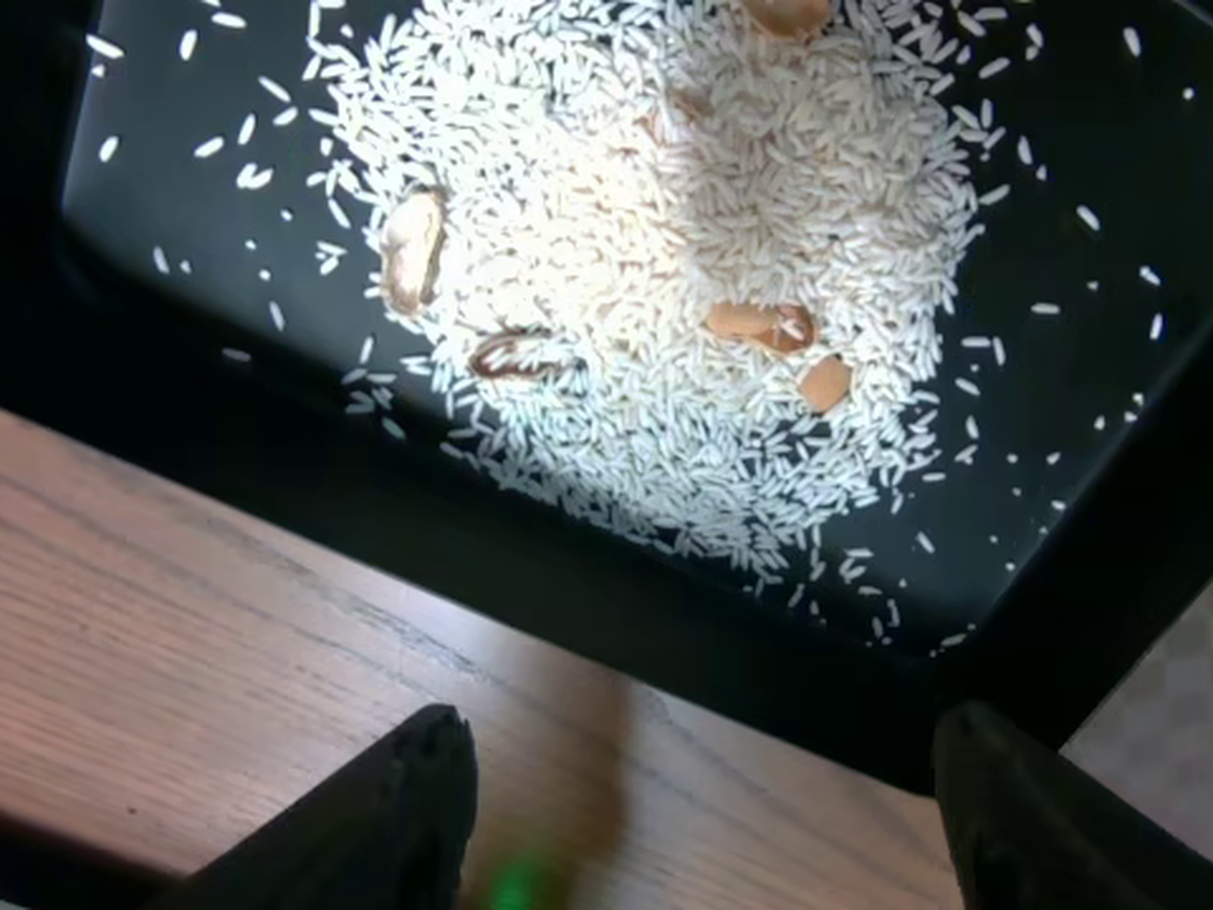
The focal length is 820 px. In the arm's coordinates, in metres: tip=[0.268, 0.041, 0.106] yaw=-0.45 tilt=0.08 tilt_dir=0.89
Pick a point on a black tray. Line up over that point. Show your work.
Black tray: pixel (31, 314)
Where the gripper would land: (686, 423)
Offset right in the picture: about -0.145 m
Offset up in the picture: about 0.028 m
Picture right, in the arm's axes = (cos(yaw), sin(yaw)) = (cos(-0.45), sin(-0.45)) = (0.900, -0.435)
Picture up, in the arm's axes = (-sin(yaw), cos(yaw)) = (0.435, 0.900)
Move = offset right * picture right + offset up * picture up = -0.145 * (0.900, -0.435) + 0.028 * (0.435, 0.900) = (-0.118, 0.088) m
Target = tip + move = (0.268, 0.041) + (-0.118, 0.088) = (0.150, 0.129) m
Length of the move = sqrt((-0.118)^2 + 0.088^2) = 0.147 m
Lined up before the move (within 0.02 m)? 0.147 >= 0.02, so no
